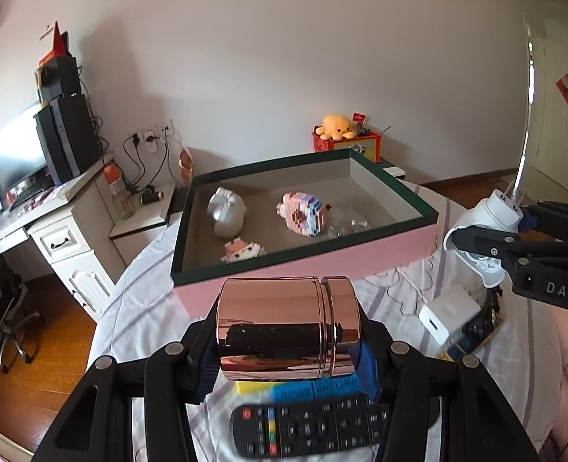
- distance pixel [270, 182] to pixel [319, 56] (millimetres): 1115
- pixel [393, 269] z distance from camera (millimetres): 258
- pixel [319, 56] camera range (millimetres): 1107
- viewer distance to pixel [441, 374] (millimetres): 61
